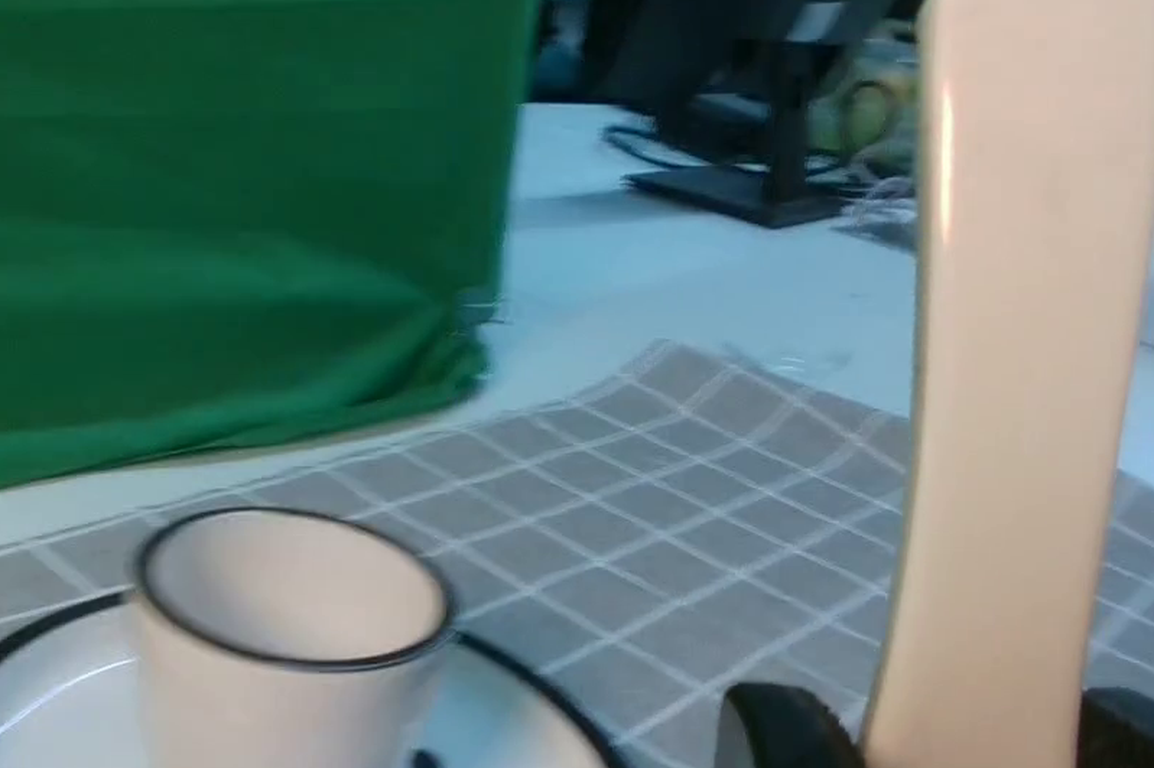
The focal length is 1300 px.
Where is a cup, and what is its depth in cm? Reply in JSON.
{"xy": [298, 611], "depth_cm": 32.5}
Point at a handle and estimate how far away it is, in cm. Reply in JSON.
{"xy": [1042, 29], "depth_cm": 9.4}
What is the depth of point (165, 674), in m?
0.287
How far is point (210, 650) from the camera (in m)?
0.272
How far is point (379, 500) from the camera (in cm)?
55.1
